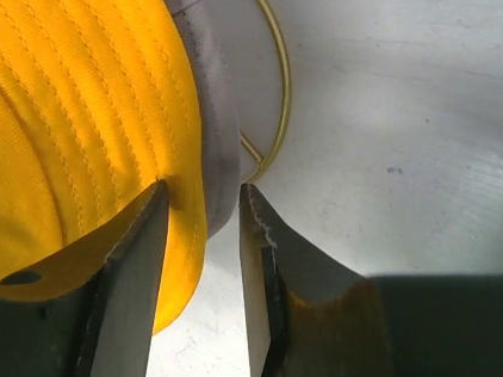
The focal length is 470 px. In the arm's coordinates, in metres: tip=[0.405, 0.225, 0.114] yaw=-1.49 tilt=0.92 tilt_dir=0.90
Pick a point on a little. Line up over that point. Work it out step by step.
Little: at (202, 196)
Where the gripper would land: (202, 195)
Gap right in the image: about 0.003 m
Gap up in the image: about 0.001 m
Image right, in the arm's axes = (cos(yaw), sin(yaw)) = (cos(-1.49), sin(-1.49)) = (0.081, -0.997)
Image up, in the arm's axes = (-sin(yaw), cos(yaw)) = (0.997, 0.081)
Move = gap right * image right + gap up * image up = 0.003 * (0.081, -0.997) + 0.001 * (0.997, 0.081) = (0.001, -0.003) m
Target = tip + move = (0.405, 0.225) + (0.001, -0.003) = (0.406, 0.222) m
Distance to move = sqrt(0.001^2 + (-0.003)^2) = 0.003 m
Lined up before the move (within 0.02 m)? 0.003 < 0.02, so yes
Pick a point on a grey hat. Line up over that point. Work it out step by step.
Grey hat: at (216, 112)
Where the gripper would land: (202, 195)
Gap right in the image: about 0.004 m
Gap up in the image: about 0.027 m
Image right, in the arm's axes = (cos(yaw), sin(yaw)) = (cos(-1.49), sin(-1.49)) = (0.081, -0.997)
Image up, in the arm's axes = (-sin(yaw), cos(yaw)) = (0.997, 0.081)
Move = gap right * image right + gap up * image up = 0.004 * (0.081, -0.997) + 0.027 * (0.997, 0.081) = (0.027, -0.002) m
Target = tip + move = (0.405, 0.225) + (0.027, -0.002) = (0.432, 0.223) m
Distance to move = sqrt(0.027^2 + (-0.002)^2) = 0.027 m
Lined up before the move (within 0.02 m)? 0.027 >= 0.02, so no
